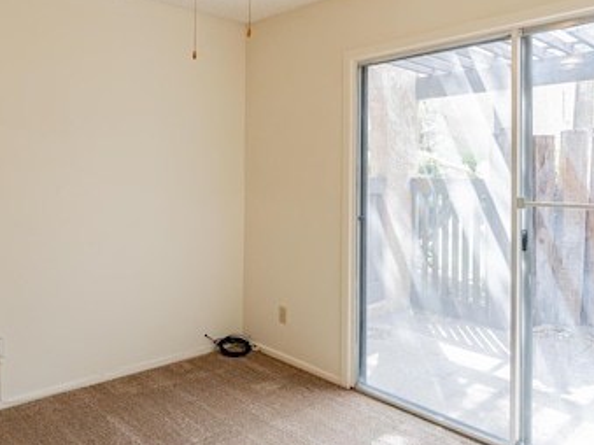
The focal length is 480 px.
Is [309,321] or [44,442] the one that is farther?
[309,321]

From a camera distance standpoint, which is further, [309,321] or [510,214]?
[309,321]

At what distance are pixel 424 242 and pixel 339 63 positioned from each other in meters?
1.22

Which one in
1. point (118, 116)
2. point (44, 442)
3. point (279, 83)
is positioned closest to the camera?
point (44, 442)

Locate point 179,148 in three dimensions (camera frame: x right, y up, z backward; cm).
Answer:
(-85, 54, -334)

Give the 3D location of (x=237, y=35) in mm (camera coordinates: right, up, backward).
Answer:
(-471, 1464, -3624)

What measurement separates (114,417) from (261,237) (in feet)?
5.29

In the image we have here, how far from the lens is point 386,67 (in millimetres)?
3063

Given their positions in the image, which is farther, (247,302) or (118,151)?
(247,302)

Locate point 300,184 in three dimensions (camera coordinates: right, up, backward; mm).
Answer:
(3, 274, -3420)

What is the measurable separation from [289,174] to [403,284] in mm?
1041

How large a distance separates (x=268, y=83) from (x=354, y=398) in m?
2.19

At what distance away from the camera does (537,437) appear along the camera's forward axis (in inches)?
106

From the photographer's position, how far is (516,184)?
8.49ft

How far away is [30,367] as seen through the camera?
2.70m

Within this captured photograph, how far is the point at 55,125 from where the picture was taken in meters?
2.66

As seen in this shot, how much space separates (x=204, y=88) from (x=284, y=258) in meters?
1.38

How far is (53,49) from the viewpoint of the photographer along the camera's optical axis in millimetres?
2593

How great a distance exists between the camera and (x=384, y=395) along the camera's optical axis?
3.19 meters

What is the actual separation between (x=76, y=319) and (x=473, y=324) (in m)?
2.27

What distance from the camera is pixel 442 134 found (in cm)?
287

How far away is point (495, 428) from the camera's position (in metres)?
2.81

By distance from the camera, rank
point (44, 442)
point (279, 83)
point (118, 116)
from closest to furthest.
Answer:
point (44, 442), point (118, 116), point (279, 83)
